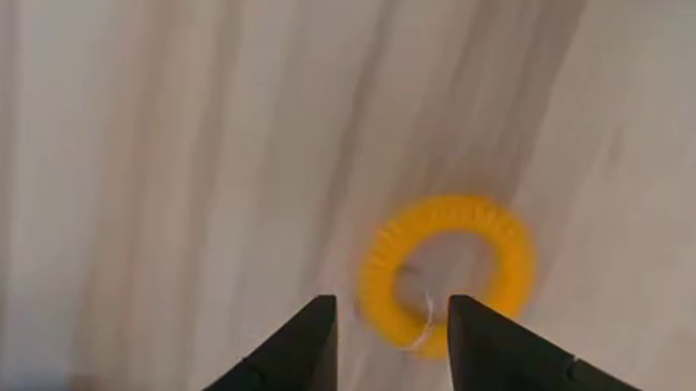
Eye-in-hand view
to get to the small orange coiled spring keychain at <449, 213>, which way does the gripper go and how far on each axis
[millimetres] Positive means left and up and forward.
(-18, 10, 43)
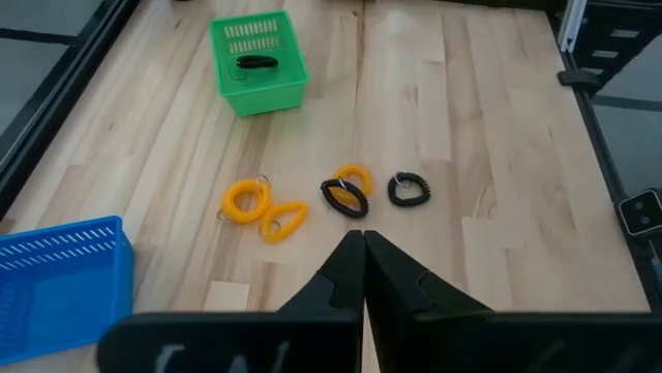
to get to the green bin at <261, 89>, which way does the gripper go and how far on each axis
[millimetres] Use signs: + is left and up and forward.
(102, 30, 338)
